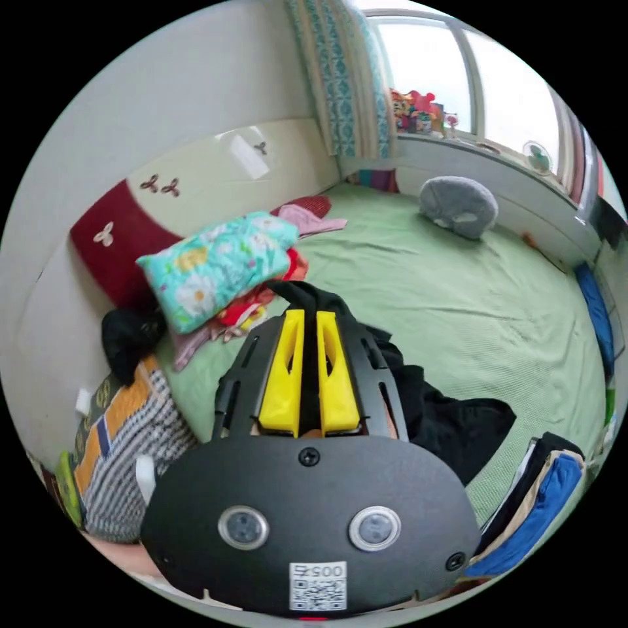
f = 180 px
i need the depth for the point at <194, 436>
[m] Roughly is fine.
0.47m
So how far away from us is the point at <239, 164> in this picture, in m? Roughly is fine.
0.60m
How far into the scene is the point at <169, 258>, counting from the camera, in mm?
404mm
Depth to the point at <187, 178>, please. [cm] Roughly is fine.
48cm
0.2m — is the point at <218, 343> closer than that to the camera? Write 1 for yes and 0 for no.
0
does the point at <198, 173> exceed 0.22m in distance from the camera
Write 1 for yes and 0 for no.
1
